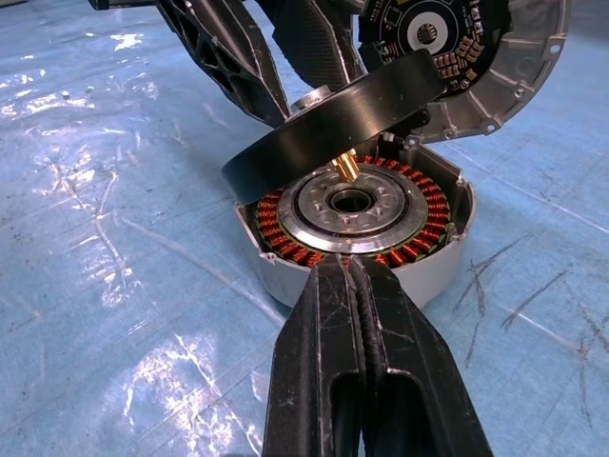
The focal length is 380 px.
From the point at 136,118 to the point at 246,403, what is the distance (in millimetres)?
231

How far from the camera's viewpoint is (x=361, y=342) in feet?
0.218

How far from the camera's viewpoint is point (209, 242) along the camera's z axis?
0.611 ft

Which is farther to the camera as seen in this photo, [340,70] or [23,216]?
[23,216]

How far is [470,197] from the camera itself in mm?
138

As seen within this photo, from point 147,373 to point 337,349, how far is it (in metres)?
0.104

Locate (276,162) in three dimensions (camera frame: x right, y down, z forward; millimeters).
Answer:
(-7, -19, 105)

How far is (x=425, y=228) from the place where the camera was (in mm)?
130

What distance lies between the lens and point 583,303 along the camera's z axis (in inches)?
5.68

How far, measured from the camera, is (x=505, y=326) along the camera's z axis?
14.0 cm

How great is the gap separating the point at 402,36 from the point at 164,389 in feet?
0.523

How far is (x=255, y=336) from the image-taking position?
0.484ft

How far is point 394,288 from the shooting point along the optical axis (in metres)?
0.079

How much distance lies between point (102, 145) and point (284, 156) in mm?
206

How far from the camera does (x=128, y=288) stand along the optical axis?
0.169 m

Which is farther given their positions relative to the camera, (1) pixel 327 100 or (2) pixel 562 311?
(2) pixel 562 311

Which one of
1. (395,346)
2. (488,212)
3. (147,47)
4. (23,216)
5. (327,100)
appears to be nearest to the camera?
(395,346)

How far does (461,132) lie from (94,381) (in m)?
0.175

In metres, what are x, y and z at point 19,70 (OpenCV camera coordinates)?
(-0.278, -0.160, 0.369)

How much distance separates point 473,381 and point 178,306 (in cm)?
11.7

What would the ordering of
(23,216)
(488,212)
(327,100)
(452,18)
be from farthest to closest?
(23,216), (488,212), (452,18), (327,100)

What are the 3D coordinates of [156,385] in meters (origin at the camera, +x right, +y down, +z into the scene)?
(-0.052, 0.055, 0.136)

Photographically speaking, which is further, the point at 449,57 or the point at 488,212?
the point at 488,212
